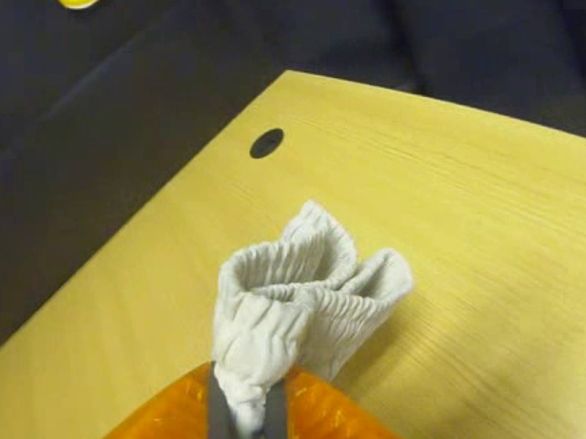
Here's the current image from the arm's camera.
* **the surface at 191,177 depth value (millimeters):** 614
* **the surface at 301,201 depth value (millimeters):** 441
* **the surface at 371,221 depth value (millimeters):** 366
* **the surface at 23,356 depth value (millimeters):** 539
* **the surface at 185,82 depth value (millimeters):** 574
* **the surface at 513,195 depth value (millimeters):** 298
